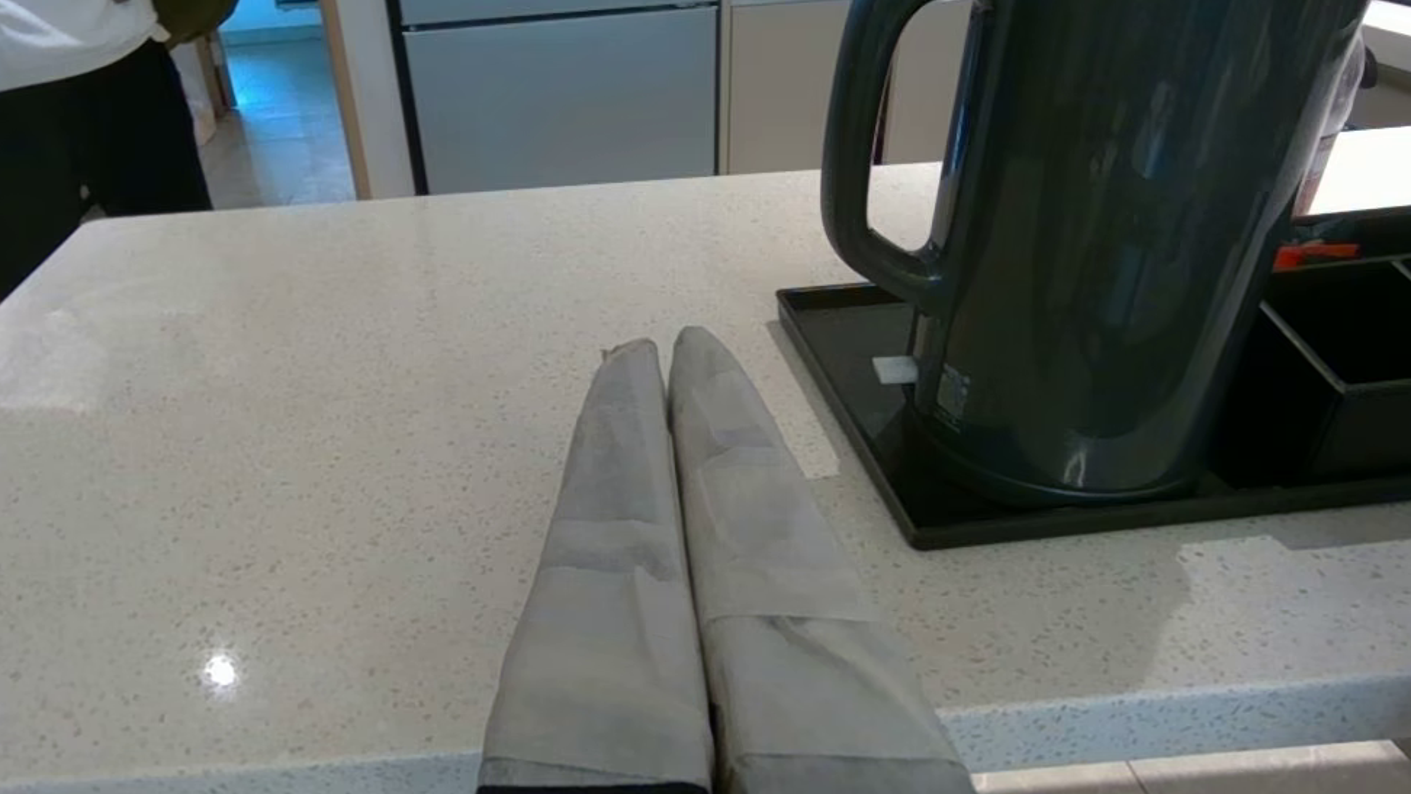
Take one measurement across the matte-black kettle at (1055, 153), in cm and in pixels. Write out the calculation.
Physical size ≈ 18.8 cm
Edges: (836, 73), (1282, 236)
Size in the image = √((1282 - 836)² + (236 - 73)²) = 475 px
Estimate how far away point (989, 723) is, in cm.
35.6
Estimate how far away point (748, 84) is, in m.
2.114
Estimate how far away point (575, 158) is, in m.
2.124
